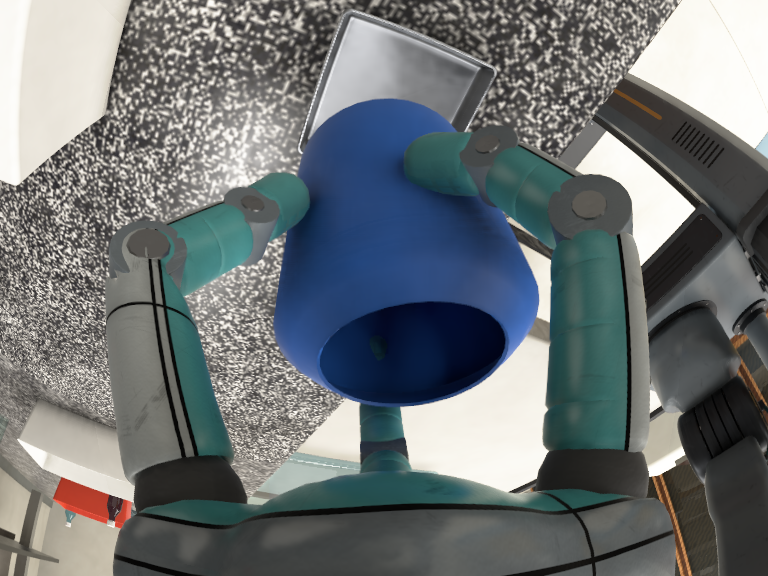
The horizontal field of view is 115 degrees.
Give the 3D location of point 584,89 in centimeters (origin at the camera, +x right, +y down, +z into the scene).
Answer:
(18.9, -18.7, 29.3)

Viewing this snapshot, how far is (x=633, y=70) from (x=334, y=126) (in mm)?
1459

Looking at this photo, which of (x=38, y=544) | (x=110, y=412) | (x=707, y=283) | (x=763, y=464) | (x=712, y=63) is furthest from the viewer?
(x=38, y=544)

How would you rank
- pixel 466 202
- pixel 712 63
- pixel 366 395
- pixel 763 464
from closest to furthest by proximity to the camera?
pixel 466 202, pixel 366 395, pixel 763 464, pixel 712 63

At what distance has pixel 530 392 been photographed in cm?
87.6

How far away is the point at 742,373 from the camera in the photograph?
217.6 centimetres

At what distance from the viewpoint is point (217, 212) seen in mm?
87

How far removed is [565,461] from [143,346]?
70 millimetres

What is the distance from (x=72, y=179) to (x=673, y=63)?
174.9 cm

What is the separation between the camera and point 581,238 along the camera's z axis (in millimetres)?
63

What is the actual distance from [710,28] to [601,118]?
1054 millimetres

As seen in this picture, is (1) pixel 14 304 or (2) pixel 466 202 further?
(1) pixel 14 304

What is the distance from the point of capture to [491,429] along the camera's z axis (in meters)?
1.012

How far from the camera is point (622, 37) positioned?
0.252m

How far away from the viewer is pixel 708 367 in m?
0.372

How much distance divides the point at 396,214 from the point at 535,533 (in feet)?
0.269

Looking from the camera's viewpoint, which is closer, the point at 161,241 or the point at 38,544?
the point at 161,241

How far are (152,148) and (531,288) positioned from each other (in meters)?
0.361

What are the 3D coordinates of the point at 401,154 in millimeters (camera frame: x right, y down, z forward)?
(6, -44, 121)

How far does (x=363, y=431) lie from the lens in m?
0.145

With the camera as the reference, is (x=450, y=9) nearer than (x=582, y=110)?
Yes

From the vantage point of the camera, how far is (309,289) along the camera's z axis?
102mm

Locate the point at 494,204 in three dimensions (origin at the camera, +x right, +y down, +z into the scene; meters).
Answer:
(0.028, -0.021, 0.092)
